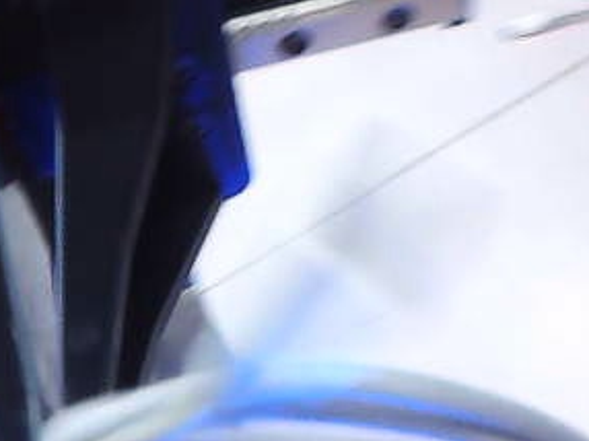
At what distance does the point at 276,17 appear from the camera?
0.18 meters

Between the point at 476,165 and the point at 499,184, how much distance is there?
2.4 centimetres

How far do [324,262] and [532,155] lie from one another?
13.1 cm

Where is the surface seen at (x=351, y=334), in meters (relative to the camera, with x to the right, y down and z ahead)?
(0.029, 0.060, 0.509)

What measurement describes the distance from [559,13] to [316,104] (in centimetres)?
17.3

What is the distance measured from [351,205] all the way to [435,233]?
6.9 cm

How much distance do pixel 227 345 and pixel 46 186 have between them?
378 mm

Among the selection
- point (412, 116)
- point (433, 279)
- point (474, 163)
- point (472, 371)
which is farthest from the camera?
point (412, 116)

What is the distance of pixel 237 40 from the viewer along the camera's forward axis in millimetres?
174

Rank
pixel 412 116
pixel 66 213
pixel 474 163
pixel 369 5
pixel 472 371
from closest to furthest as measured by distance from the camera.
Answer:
pixel 66 213 < pixel 369 5 < pixel 472 371 < pixel 474 163 < pixel 412 116

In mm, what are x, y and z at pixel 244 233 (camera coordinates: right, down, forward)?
(-33, 9, 615)

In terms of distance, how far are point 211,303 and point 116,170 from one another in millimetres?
442

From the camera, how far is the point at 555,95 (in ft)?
1.86

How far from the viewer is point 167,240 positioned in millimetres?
177

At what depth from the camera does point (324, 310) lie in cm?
53.2

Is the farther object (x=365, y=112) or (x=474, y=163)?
(x=365, y=112)

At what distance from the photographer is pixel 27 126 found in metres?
0.17

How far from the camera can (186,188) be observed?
0.19 meters

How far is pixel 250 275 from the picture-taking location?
22.88 inches

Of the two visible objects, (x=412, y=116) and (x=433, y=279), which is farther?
(x=412, y=116)

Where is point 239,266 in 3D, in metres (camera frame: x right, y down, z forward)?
(-0.034, 0.029, 0.593)

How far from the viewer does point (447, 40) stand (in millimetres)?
663

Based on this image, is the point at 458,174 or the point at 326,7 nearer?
the point at 326,7
